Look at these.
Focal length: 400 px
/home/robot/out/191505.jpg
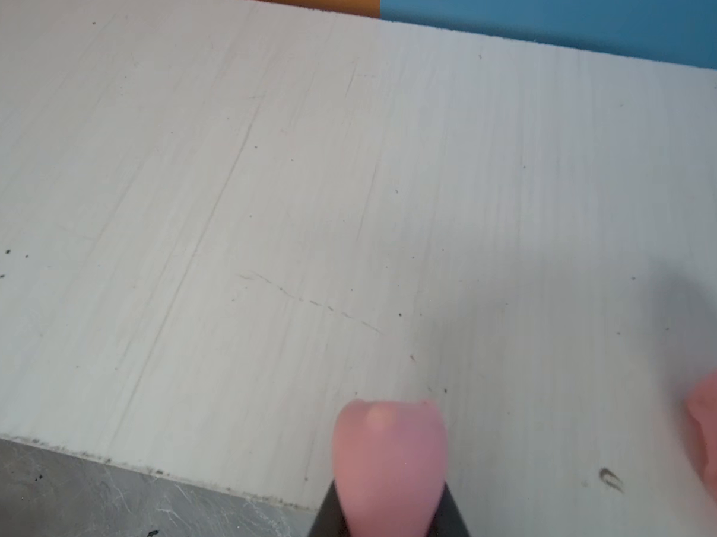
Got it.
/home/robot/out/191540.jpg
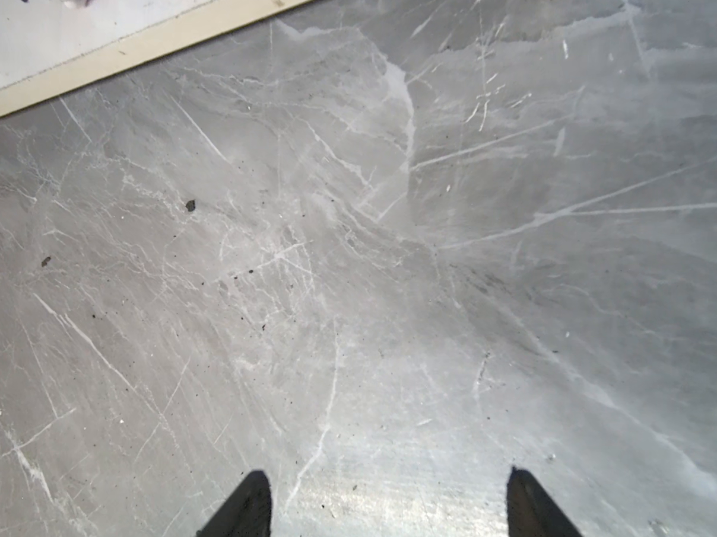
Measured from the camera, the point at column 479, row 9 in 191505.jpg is 34 centimeters away.
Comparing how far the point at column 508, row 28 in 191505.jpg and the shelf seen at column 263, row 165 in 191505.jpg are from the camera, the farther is the point at column 508, row 28 in 191505.jpg.
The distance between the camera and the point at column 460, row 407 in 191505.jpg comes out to 12 centimeters.
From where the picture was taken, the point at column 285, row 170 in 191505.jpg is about 16 centimeters away.
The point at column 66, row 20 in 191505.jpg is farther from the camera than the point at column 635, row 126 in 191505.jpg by 4 centimeters.
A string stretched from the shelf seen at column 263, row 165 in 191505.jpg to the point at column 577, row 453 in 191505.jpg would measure 14 centimeters.
